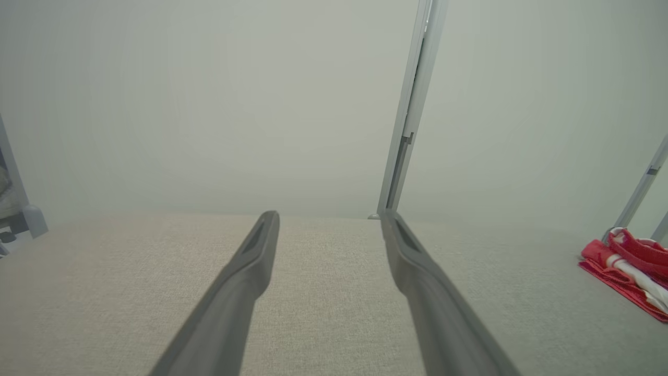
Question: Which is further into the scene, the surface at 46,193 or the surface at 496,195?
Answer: surface at 496,195

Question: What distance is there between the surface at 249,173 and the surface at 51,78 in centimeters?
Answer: 47.3

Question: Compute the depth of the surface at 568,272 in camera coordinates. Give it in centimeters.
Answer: 38.9

